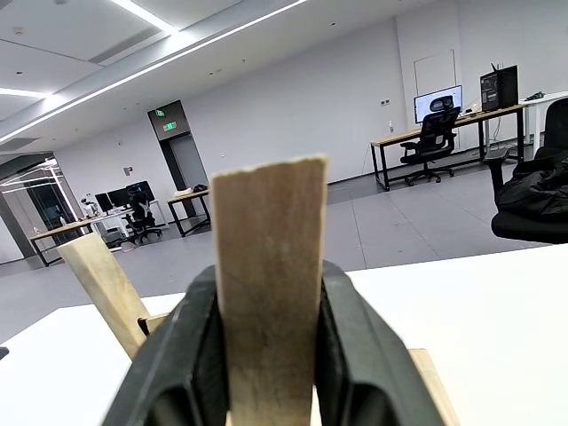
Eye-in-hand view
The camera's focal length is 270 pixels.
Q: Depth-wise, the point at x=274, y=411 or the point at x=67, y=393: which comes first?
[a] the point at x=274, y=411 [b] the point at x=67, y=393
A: [a]
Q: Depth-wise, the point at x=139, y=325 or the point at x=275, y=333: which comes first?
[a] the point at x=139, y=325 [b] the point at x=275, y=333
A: [b]
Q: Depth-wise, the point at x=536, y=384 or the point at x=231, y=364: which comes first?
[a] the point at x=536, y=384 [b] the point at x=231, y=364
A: [b]
